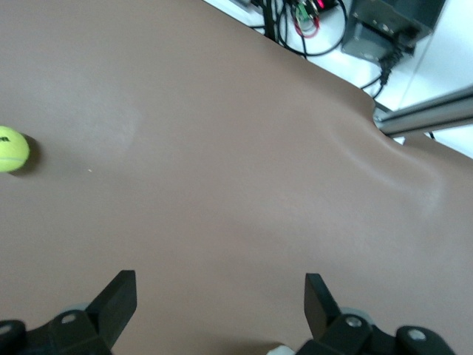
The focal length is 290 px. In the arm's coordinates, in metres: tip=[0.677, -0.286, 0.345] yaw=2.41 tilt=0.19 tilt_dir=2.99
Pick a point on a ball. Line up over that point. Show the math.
Ball: pixel (13, 144)
Where the gripper would land: (203, 218)
Error right in the picture: about -0.277 m
Error up in the picture: about 0.125 m
Picture right, in the arm's axes = (cos(yaw), sin(yaw)) = (cos(2.41), sin(2.41)) = (-0.744, 0.668)
Picture up, in the arm's axes = (-sin(yaw), cos(yaw)) = (-0.668, -0.744)
Move = error right * picture right + error up * picture up = -0.277 * (-0.744, 0.668) + 0.125 * (-0.668, -0.744) = (0.123, -0.278) m
Goal = tip + move = (0.677, -0.286) + (0.123, -0.278) = (0.800, -0.564) m
Distance to move = sqrt(0.123^2 + (-0.278)^2) = 0.304 m
Already lined up (within 0.02 m)? 0.304 >= 0.02, so no
